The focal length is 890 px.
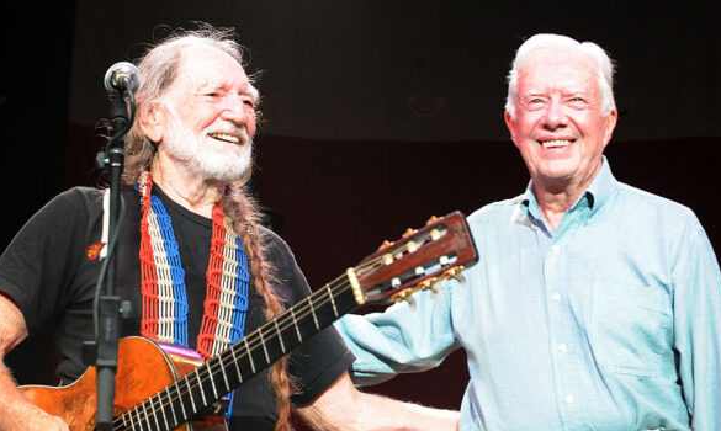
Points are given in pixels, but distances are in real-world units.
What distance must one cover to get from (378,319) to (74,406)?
988 mm

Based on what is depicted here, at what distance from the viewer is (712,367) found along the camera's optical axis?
2299 millimetres

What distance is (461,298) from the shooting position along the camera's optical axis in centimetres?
272

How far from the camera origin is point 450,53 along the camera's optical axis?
491cm

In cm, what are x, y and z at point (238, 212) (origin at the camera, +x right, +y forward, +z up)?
(-41, 300, 1)

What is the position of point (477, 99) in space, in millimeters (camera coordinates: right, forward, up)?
(646, 4924, 642)

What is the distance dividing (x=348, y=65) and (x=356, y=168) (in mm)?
581

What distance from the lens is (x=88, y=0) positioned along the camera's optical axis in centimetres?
480

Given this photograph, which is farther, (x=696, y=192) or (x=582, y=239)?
(x=696, y=192)

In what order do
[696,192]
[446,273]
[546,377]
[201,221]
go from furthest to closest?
[696,192] → [201,221] → [546,377] → [446,273]

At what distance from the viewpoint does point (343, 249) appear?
4.93 m

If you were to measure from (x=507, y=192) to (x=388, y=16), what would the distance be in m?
1.18

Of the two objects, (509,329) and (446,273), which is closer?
(446,273)

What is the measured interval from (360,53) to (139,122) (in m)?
2.19

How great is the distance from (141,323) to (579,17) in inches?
122

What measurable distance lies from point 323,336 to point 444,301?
0.41 meters

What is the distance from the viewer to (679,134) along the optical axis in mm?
4697

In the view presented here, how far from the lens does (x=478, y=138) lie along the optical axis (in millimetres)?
4909

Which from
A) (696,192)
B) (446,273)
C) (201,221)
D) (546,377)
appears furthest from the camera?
(696,192)

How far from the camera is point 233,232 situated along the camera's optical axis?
2.93 metres

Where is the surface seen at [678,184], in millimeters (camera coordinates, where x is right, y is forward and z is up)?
(1648, 4638, 163)

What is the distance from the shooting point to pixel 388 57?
16.3 feet
